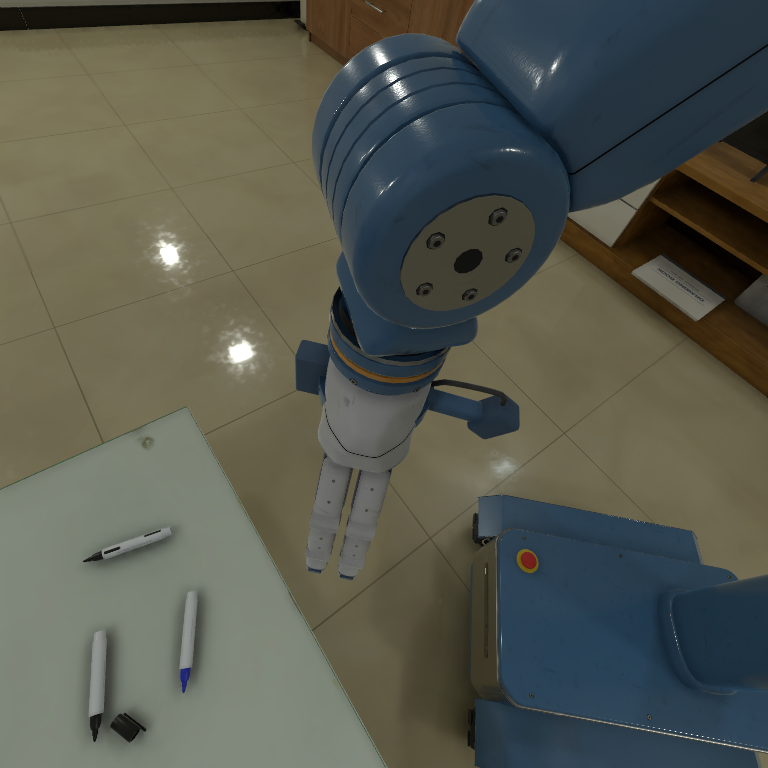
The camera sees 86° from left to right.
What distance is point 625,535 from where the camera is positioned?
3.319 feet

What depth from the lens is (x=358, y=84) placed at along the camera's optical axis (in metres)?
0.123

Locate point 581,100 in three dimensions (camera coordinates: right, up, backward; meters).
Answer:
(0.047, 0.067, -0.098)

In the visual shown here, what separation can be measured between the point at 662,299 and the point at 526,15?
2090 millimetres

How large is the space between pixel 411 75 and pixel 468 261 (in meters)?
0.053

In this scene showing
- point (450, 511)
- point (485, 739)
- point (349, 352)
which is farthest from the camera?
point (450, 511)

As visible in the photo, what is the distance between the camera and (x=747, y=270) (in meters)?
1.929

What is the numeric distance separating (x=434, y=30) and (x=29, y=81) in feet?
7.125

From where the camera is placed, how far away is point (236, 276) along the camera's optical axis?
160.0 centimetres

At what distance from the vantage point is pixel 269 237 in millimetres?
1758

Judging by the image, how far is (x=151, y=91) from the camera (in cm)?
231.9

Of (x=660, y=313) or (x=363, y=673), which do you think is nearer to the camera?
(x=363, y=673)

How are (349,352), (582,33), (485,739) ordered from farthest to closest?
(485,739)
(349,352)
(582,33)

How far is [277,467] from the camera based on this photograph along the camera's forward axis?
3.909 ft

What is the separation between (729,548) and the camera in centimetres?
125.3

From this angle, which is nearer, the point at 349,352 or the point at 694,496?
the point at 349,352

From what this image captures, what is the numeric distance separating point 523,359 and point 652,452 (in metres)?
0.534

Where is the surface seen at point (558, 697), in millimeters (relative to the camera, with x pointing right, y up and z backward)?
(317, -570, -748)

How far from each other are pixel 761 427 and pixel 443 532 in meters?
1.341

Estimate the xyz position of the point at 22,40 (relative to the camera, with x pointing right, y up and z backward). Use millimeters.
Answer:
(-2142, 2036, -2439)

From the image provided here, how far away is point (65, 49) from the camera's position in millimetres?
2454

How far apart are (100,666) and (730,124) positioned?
0.790 m

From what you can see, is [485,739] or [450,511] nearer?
[485,739]
